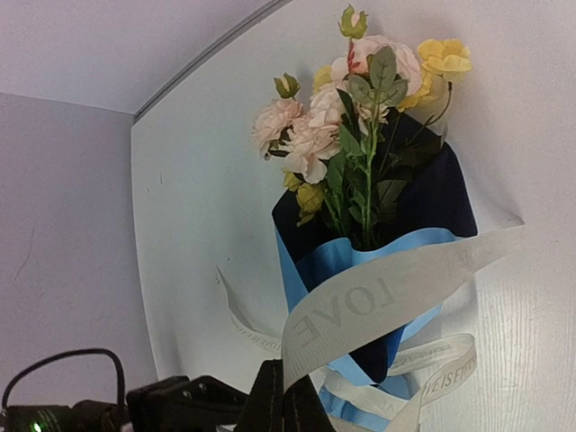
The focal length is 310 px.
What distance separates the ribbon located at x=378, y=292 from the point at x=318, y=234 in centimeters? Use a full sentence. The ribbon located at x=378, y=292 and the point at x=318, y=234 are 25.4 cm apart.
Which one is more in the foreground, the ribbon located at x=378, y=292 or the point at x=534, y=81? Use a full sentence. Looking at the ribbon located at x=378, y=292 and the point at x=534, y=81, the camera sits closer to the ribbon located at x=378, y=292.
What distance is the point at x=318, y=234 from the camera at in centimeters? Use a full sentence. The camera is separated from the point at x=318, y=234 by 35.2 cm.
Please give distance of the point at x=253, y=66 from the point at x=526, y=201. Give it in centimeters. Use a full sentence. The 3D distance between the point at x=253, y=66 and the point at x=526, y=201 comes to 41.7 cm.
